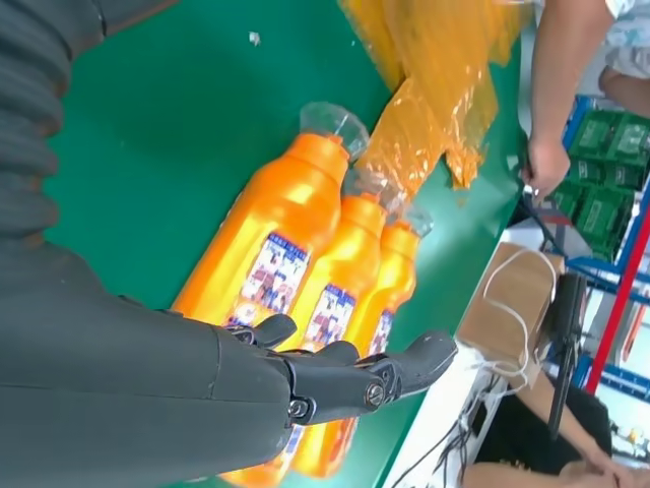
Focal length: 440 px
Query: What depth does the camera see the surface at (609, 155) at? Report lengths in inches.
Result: ~104.3 in.
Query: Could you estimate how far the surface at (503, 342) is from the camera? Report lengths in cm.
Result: ~77.0 cm.
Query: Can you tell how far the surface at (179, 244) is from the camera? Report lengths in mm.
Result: ~332 mm.
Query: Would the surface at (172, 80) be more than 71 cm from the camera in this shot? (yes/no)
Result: No.
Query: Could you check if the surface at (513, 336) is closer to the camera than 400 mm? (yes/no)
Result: No.
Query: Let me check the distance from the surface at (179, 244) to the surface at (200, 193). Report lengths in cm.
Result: ~4.1 cm.
